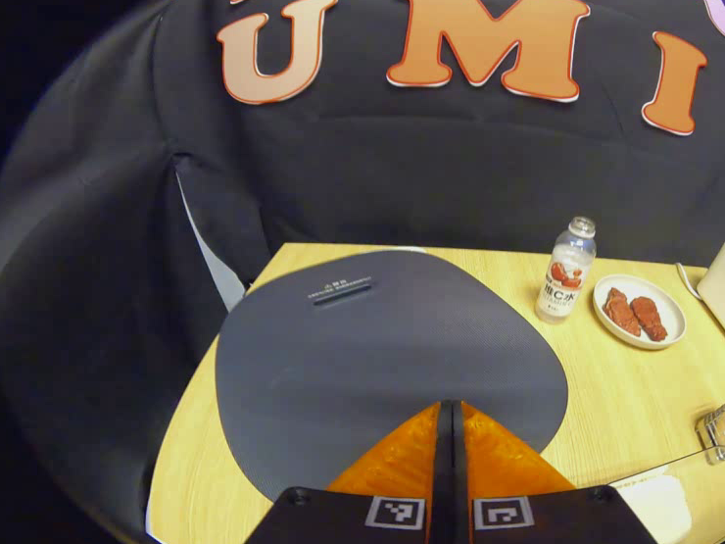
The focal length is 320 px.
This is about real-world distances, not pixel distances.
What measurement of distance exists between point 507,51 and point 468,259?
0.482 m

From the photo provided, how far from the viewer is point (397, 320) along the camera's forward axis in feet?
0.662

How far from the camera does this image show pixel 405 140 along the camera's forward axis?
55.0 centimetres

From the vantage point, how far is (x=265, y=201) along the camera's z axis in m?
0.811

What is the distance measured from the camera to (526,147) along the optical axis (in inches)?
19.10

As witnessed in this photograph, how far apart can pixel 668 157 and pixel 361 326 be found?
28.01 inches

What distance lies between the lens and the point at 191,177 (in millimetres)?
782

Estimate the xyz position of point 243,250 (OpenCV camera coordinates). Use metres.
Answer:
(-0.388, -0.079, 0.959)

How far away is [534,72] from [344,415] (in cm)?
61.0

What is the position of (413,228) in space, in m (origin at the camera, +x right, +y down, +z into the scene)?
(0.111, -0.109, 0.681)

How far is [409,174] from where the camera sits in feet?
1.962

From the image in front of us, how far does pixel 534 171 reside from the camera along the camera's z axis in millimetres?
511

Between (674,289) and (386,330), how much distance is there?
689mm

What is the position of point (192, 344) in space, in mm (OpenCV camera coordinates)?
(-561, 244, 876)

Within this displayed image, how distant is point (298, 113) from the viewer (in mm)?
576

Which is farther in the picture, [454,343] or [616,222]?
[616,222]

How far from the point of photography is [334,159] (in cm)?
62.6

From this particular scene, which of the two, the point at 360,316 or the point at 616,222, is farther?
the point at 616,222

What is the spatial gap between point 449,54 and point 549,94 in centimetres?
19.7

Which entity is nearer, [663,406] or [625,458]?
[625,458]

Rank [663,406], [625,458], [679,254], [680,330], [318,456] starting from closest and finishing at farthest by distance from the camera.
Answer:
[318,456] → [625,458] → [663,406] → [680,330] → [679,254]

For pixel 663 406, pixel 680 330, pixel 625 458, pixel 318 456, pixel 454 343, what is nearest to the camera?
pixel 318 456

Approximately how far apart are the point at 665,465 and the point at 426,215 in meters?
0.662
